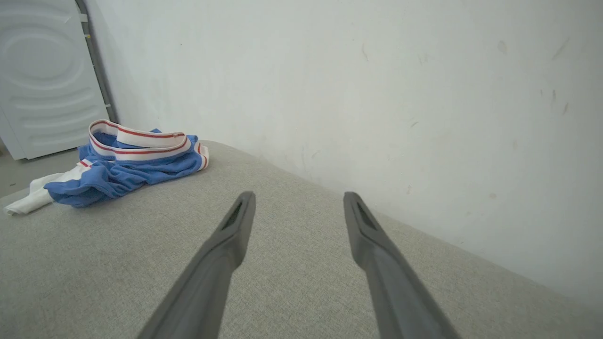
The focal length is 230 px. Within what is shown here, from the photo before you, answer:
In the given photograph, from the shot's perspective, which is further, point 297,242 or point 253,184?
point 253,184

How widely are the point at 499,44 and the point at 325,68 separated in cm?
27.9

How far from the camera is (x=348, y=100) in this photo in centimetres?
46.4

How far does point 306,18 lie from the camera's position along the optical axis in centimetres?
45.2

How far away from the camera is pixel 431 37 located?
1.123 feet

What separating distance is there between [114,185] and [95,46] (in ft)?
4.85

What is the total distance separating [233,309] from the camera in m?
0.21

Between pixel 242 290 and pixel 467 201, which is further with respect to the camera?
pixel 467 201

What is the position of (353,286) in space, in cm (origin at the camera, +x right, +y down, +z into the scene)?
(5.3, 10.1, 23.4)

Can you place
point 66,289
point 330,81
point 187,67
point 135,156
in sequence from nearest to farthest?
point 66,289 → point 135,156 → point 330,81 → point 187,67

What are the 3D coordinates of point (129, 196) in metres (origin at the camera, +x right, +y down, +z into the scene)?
(-0.260, 0.014, 0.346)

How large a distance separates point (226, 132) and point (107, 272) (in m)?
0.61

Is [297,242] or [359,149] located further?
[359,149]

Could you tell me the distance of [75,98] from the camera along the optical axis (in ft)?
3.99

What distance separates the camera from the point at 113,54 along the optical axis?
3.672ft

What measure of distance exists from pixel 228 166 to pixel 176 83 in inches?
23.91

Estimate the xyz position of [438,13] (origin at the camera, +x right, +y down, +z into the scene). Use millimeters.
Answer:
(198, -251, 326)

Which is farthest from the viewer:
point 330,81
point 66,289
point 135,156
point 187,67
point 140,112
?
point 140,112

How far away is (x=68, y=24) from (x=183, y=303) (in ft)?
5.68

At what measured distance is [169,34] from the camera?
0.76m

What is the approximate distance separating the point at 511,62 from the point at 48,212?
0.67m

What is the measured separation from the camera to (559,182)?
312 millimetres

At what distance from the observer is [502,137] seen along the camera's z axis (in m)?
0.34
